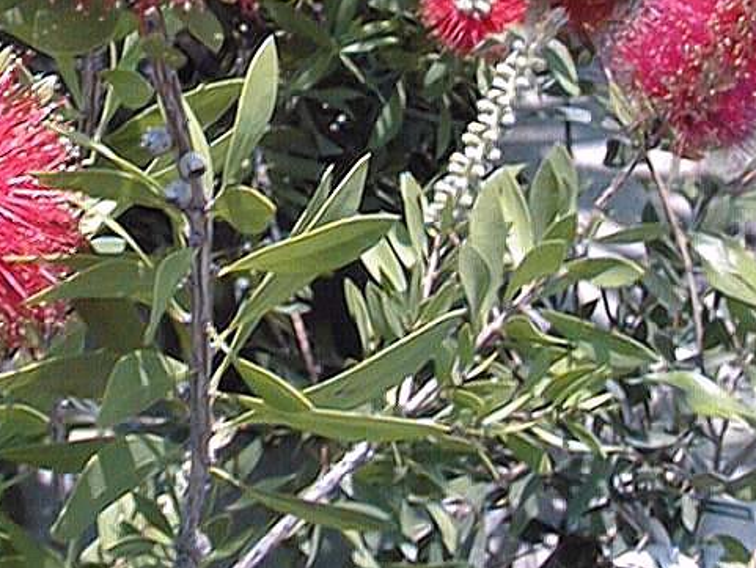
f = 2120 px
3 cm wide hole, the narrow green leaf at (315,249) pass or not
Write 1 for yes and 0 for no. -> 1
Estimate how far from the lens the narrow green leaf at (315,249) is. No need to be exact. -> That's 60 cm.
